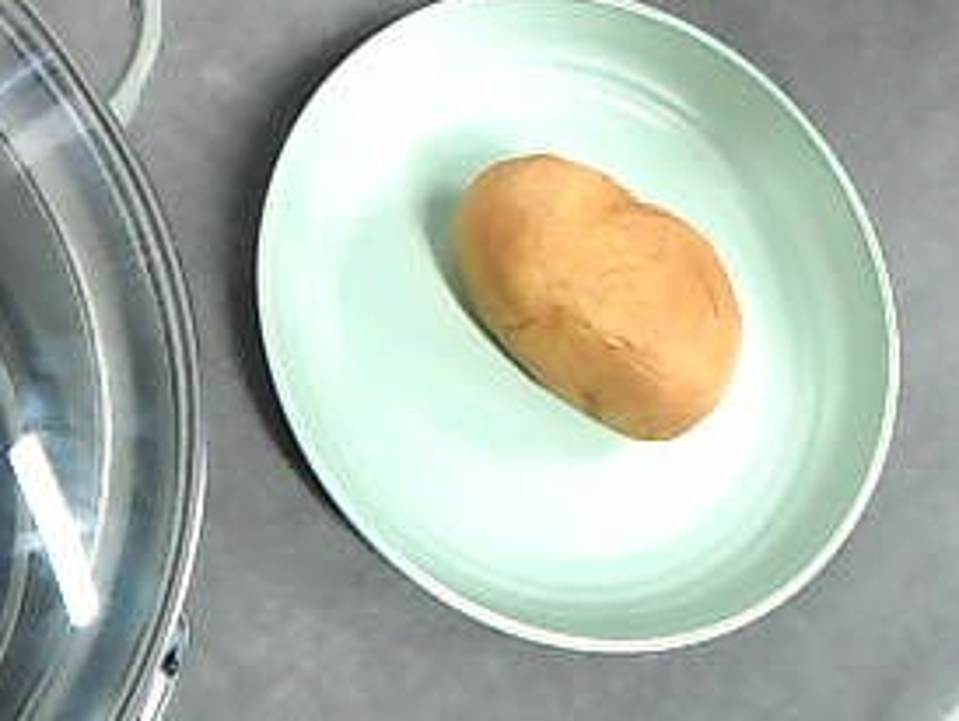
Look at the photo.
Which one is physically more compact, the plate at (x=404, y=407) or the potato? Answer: potato
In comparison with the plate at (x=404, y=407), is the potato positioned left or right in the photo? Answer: right
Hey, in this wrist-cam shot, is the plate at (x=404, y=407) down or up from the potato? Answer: down
